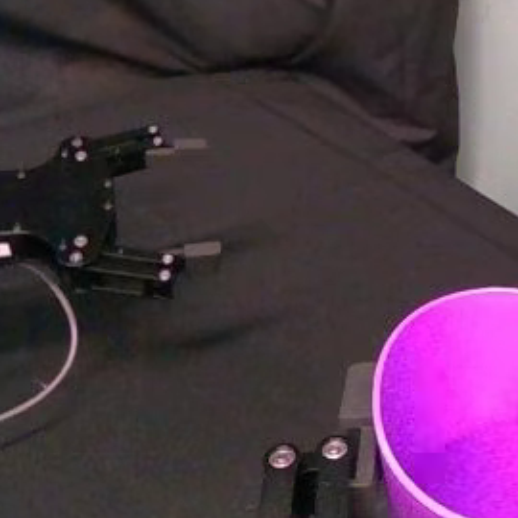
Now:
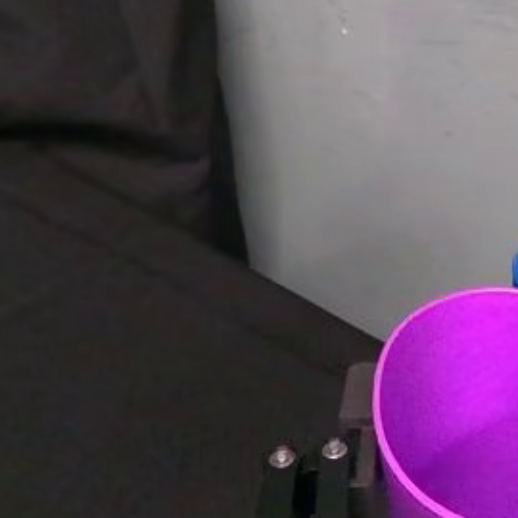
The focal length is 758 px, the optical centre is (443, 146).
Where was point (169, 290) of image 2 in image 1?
[423, 203]
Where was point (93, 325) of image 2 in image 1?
[367, 220]
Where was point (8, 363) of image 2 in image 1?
[308, 237]
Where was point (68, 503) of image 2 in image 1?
[371, 337]
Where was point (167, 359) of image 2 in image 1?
[429, 253]
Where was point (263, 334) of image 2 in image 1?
[503, 246]
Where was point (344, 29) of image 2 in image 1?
out of view
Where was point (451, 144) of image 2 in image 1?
out of view
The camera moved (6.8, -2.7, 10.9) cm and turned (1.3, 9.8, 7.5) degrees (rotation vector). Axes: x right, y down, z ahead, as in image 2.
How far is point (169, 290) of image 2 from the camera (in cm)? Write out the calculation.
Same point in image 1: (423, 203)
Lens distortion: small
With the camera's turn undone = (423, 203) rotated by (-1.3, -9.8, -7.5) degrees = (301, 232)
Parallax in x = 301 - 169 = 132 px
Pixels from centre = 301 - 443 = -142 px
Depth = (focal length * move right - pixels from centre * move ahead) / parallax = (758 * 6.8 - (-142) * 10.9) / 132 = (5154.4 - (-1547.8)) / 132 = 6702.2 / 132 = 50.8 cm
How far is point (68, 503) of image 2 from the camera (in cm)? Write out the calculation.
Same point in image 1: (371, 337)
Lens distortion: too large to triangulate
Estimated depth ~ 35.4 cm
